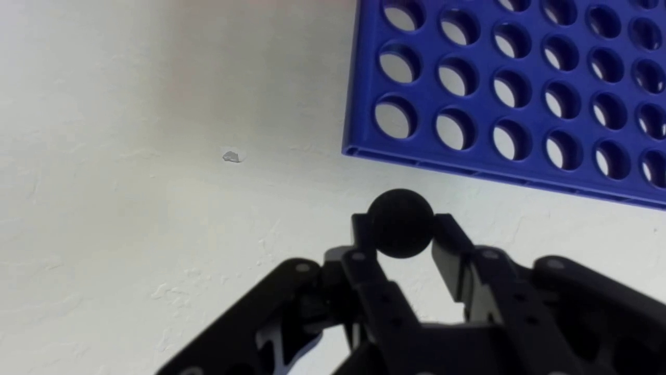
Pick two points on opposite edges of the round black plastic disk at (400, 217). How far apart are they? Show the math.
Actual size ≈ 3.1 cm
Edge pixels: (395, 189), (409, 257)
Size in pixels = √((409 − 395)² + (257 − 189)²) = 69 px
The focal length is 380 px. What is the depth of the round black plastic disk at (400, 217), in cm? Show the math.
Distance = focal length × actual size ÷ size in pixels = 380 × 3.1 ÷ 69 = 17.1 cm
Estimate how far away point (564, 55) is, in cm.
23.4
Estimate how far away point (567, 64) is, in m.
0.232
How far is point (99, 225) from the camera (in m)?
0.260
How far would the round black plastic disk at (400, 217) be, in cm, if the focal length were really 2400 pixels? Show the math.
Distance = focal length × actual size ÷ size in pixels = 2400 × 3.1 ÷ 69 = 107.8 cm
